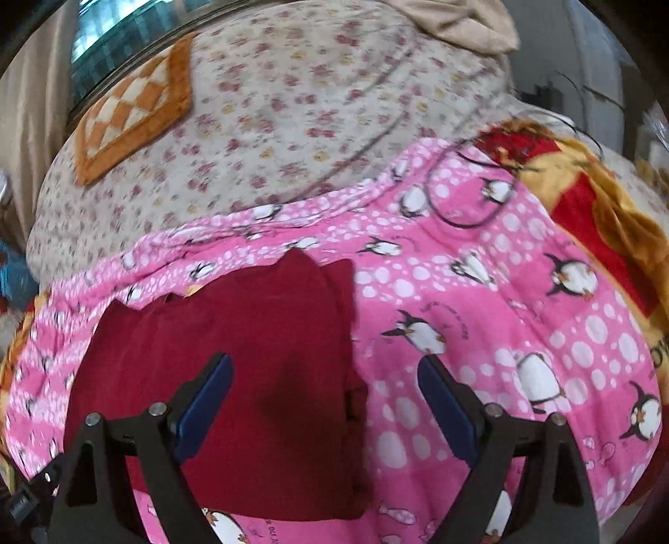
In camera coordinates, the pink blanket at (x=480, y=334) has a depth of 6.4 in.
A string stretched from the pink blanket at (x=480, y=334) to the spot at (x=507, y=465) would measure 5.4 in.
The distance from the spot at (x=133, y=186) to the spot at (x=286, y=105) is 15.0 in.
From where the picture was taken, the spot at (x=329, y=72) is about 14.7 in away.
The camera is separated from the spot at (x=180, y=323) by 9.9 in.
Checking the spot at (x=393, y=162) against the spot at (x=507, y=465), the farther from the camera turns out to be the spot at (x=393, y=162).
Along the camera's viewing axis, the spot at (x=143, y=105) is 13.8 in out.
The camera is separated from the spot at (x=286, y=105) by 15.7 in.
